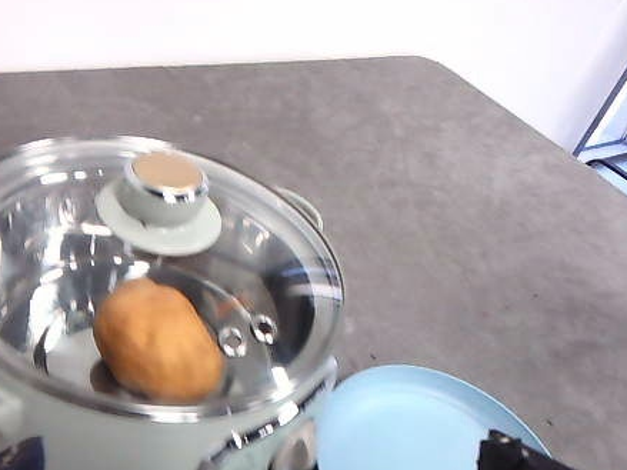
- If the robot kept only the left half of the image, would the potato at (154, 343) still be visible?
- Yes
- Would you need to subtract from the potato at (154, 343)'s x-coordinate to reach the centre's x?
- No
